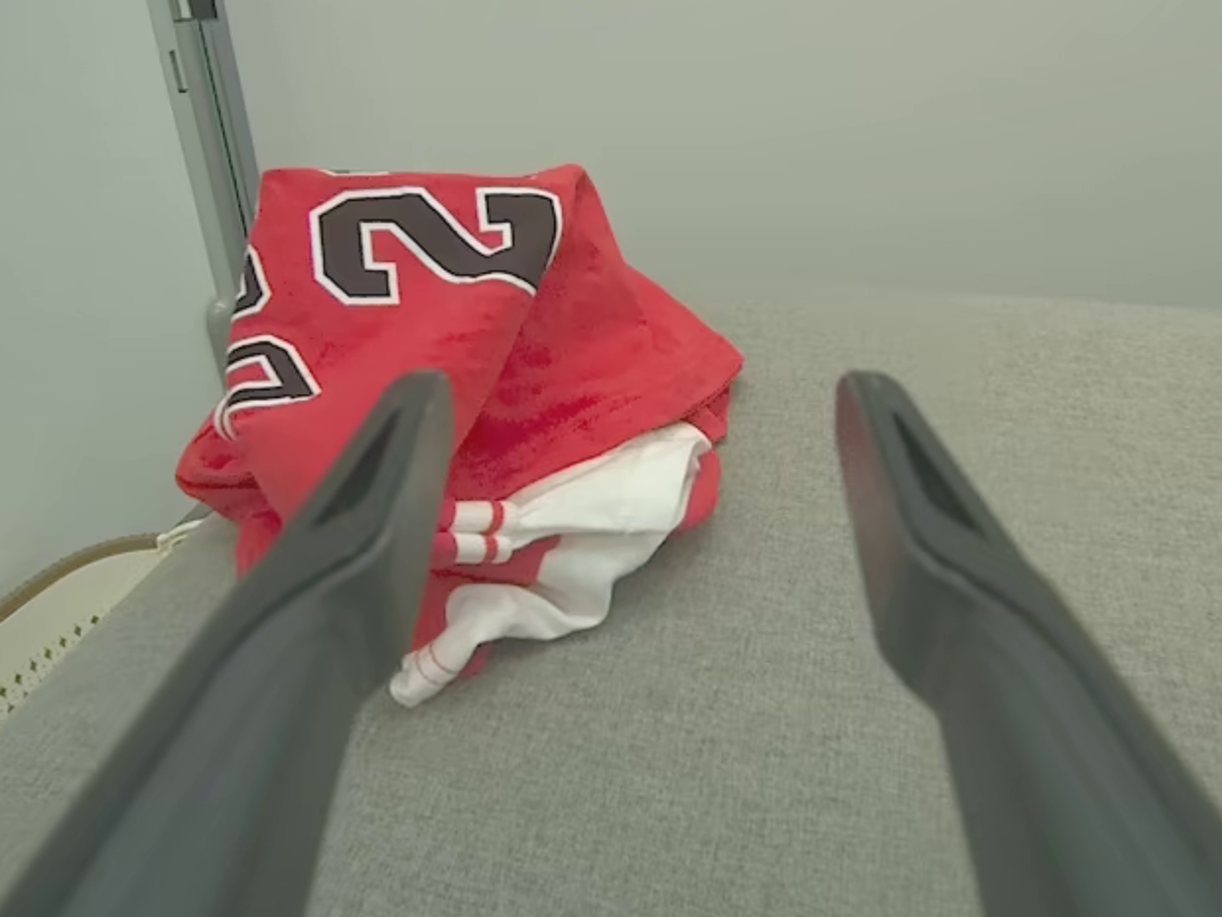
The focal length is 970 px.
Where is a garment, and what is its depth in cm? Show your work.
Location: (466, 277)
Endpoints: (261, 192), (609, 600)
Size in the image = √((609 - 261)² + (600 - 192)²) = 536 px
Actual size ≈ 16.6 cm
Depth = focal length × actual size / size in the image = 970 × 16.6 / 536 = 30.0 cm
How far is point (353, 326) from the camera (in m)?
0.290
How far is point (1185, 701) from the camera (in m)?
0.259
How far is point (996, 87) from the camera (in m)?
0.739
